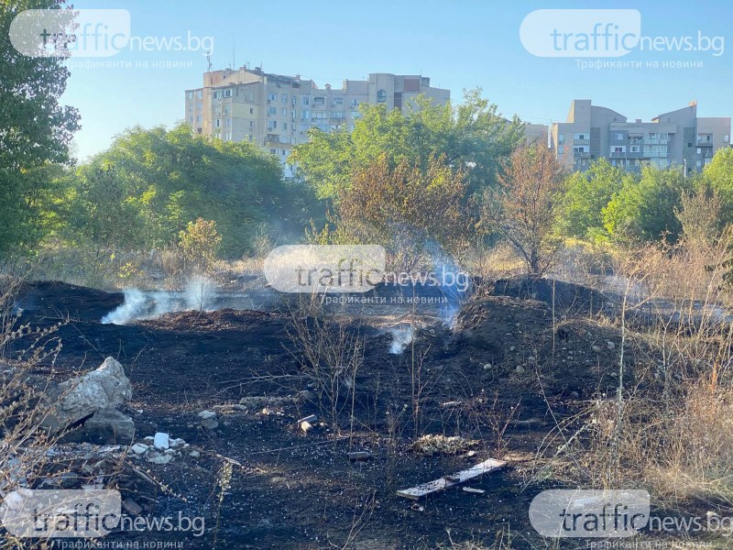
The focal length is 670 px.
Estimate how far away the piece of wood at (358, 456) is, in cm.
544.1
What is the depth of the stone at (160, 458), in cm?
505.9
